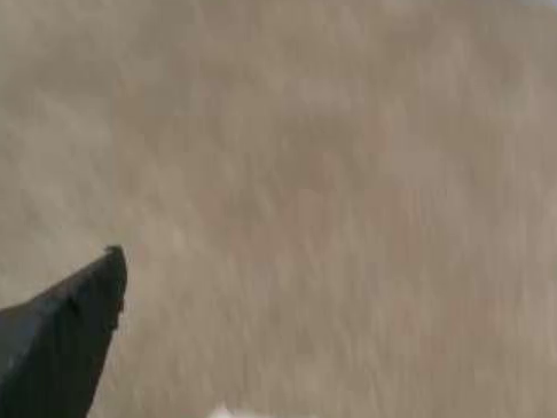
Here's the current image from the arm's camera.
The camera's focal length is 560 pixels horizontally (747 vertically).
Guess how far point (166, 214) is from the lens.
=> 54.2 centimetres.
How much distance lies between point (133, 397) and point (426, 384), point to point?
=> 23.4 centimetres.
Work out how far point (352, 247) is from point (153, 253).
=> 18.4 centimetres.
